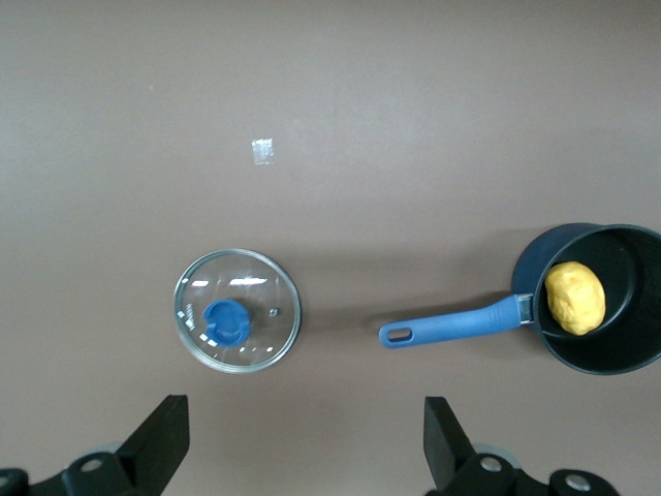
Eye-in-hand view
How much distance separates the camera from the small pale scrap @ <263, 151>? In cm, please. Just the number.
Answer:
50.1
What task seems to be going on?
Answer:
Possibly handling cookware
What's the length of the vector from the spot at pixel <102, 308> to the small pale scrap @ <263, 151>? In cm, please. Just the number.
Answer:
31.1
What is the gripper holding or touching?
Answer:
The gripper does not appear to be holding or touching anything.
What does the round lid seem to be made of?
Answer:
Clear glass with a blue knob
